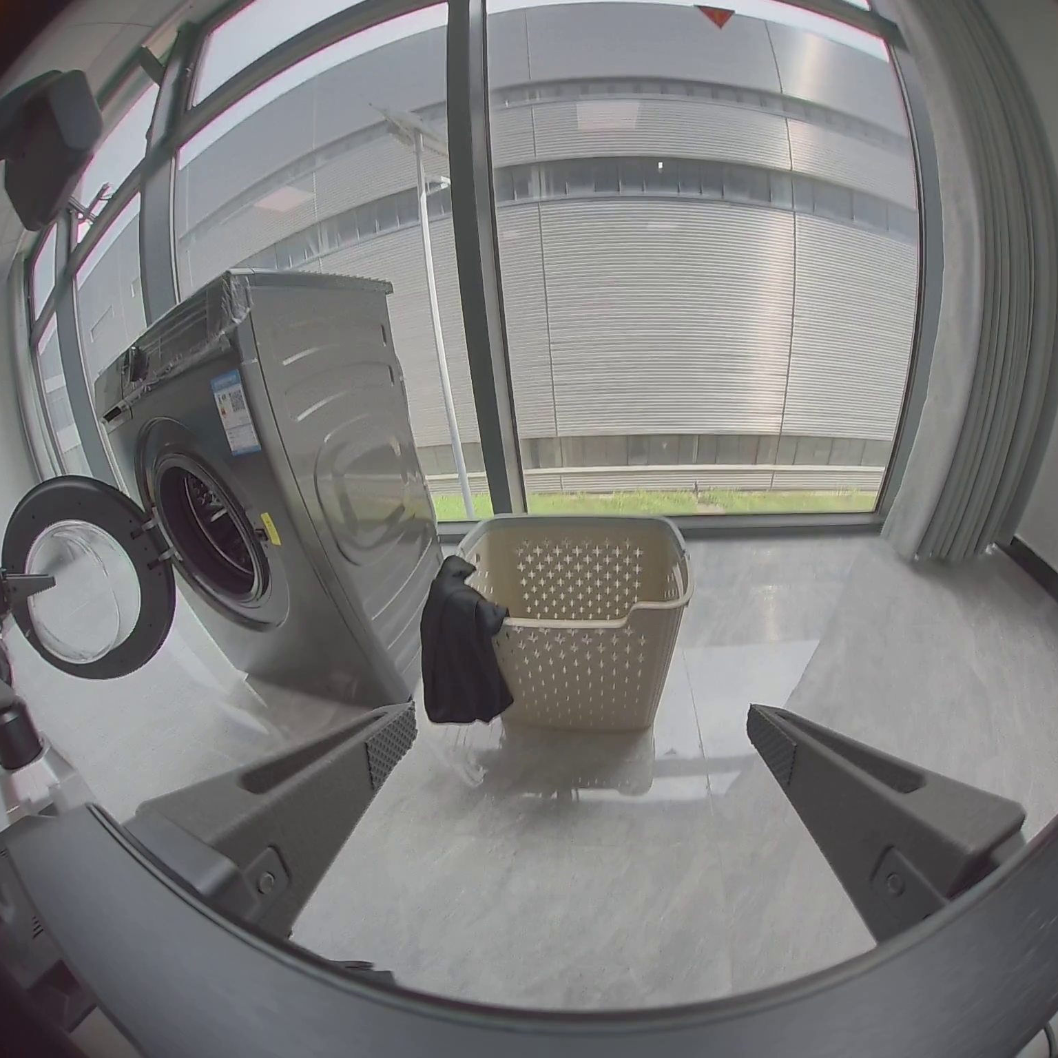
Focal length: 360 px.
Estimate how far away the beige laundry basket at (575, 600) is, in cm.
68.8
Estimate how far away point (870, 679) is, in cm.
64.0
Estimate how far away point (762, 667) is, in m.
0.73
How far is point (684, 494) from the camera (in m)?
1.24
